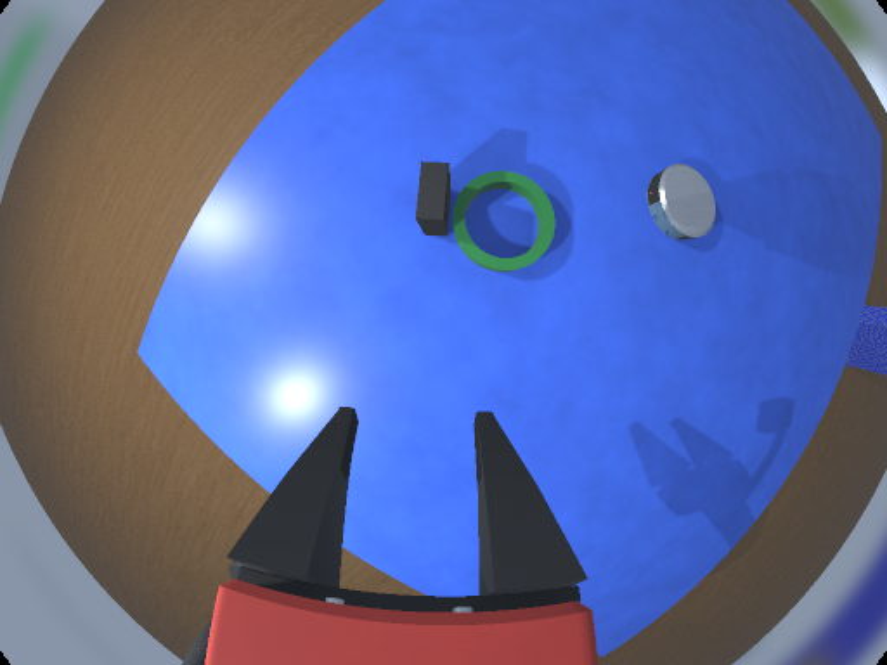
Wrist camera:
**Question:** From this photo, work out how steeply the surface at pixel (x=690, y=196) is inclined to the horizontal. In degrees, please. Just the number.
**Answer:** 0

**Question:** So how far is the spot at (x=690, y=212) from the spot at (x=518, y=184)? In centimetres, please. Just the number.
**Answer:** 19.5

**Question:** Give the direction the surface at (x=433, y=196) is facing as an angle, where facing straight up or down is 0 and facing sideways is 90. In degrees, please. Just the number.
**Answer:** 0

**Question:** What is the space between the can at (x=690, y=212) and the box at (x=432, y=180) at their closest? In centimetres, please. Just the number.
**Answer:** 22.1

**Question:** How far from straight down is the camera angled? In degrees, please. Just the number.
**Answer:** 7

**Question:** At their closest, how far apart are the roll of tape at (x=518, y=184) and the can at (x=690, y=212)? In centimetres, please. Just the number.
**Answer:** 12.4

